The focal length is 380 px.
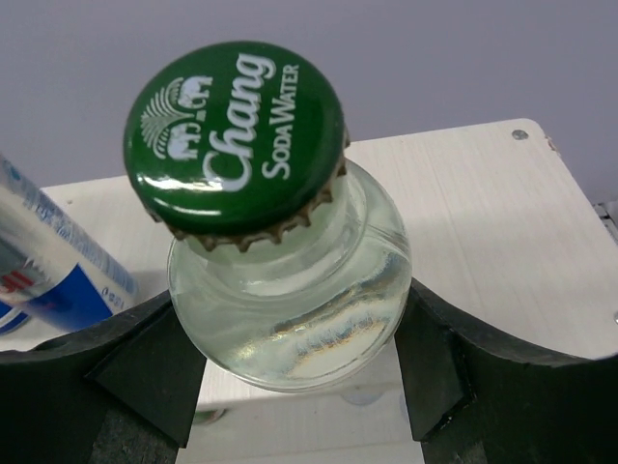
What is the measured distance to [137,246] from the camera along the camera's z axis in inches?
11.24

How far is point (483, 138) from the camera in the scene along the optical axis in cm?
31.2

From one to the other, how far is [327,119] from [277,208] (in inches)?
0.72

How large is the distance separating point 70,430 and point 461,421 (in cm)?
6.9

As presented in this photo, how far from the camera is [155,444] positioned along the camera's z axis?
92mm

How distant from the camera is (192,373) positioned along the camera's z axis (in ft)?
0.38

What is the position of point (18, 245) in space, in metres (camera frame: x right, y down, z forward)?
(-0.135, 0.007, 0.170)

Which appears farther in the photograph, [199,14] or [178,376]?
[199,14]

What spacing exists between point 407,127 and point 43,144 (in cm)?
47.8

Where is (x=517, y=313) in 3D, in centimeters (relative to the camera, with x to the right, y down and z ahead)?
(12.0, 5.0, 22.5)

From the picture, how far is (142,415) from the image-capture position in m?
0.09

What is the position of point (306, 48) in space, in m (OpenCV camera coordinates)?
(-0.012, -0.199, 0.416)

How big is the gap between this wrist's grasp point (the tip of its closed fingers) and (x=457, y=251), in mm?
144

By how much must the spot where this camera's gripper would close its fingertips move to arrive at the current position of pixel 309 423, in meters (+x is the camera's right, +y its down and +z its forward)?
(-0.004, 0.217, 0.310)

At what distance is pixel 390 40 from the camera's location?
1.364 feet

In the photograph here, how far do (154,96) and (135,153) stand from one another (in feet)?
0.04

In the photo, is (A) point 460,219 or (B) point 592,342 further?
(A) point 460,219

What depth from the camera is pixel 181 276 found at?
0.10 metres

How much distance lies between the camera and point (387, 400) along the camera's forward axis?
463 mm

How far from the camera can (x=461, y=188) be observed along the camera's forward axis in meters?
0.28

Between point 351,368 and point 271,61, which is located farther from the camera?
point 351,368

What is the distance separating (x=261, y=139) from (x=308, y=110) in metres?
0.01

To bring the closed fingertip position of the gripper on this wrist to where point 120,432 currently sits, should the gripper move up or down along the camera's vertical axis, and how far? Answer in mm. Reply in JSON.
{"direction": "down", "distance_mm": 23}

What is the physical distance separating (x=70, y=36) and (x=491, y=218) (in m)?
0.44

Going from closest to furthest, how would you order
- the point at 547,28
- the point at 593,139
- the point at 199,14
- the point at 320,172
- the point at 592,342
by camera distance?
the point at 320,172, the point at 592,342, the point at 199,14, the point at 547,28, the point at 593,139

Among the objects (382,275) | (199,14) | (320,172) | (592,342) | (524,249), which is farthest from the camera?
(199,14)

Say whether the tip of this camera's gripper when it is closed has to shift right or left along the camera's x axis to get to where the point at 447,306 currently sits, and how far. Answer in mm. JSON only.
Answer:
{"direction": "right", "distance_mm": 40}
